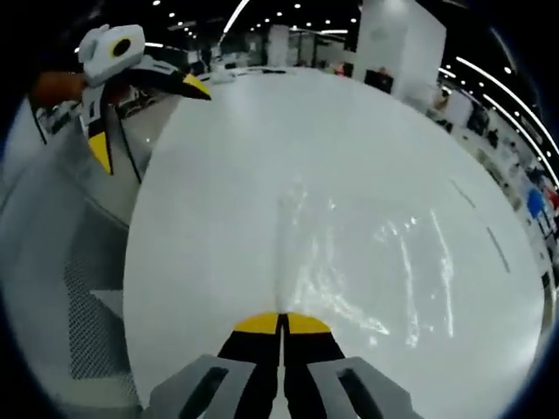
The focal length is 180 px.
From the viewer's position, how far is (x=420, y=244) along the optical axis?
0.546 ft

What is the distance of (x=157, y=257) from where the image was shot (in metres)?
0.145

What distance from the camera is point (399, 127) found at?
1.301 feet

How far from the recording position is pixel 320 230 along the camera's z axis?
17.3 cm

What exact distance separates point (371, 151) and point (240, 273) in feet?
0.940

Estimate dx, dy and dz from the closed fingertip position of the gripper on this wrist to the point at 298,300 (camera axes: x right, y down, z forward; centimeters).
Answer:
(0.3, 0.5, 0.5)

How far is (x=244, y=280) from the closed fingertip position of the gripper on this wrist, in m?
0.042

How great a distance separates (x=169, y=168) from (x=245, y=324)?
9.32 inches

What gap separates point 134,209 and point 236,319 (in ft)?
0.597

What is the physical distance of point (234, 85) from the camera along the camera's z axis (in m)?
0.574

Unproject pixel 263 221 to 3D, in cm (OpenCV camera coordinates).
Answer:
(-1.6, -0.1, 17.6)

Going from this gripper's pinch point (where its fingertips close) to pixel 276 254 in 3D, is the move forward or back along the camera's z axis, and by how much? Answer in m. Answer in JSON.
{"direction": "forward", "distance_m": 0.029}

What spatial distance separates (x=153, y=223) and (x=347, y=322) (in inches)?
8.31

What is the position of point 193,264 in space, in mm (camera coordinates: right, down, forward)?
(-75, 37, 145)

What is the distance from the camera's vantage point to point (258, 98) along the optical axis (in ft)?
1.419

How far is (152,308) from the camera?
0.381 feet

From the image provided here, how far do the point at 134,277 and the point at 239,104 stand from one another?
0.444 metres

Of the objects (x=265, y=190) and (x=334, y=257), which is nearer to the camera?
(x=334, y=257)

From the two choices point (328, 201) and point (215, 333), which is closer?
point (215, 333)

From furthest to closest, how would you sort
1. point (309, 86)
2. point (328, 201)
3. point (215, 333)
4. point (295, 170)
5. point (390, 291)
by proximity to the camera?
point (309, 86), point (295, 170), point (328, 201), point (390, 291), point (215, 333)

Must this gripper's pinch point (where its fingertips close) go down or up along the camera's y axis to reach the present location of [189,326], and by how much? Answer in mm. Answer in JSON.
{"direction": "down", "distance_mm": 25}

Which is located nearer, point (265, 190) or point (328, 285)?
point (328, 285)

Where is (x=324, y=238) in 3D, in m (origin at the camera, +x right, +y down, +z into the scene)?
(0.041, 0.016, 0.168)

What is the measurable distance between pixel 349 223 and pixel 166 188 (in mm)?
221

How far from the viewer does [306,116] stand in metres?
0.350

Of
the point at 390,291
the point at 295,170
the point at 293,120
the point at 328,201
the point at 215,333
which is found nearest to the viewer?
the point at 215,333

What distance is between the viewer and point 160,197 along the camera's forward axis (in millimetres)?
190
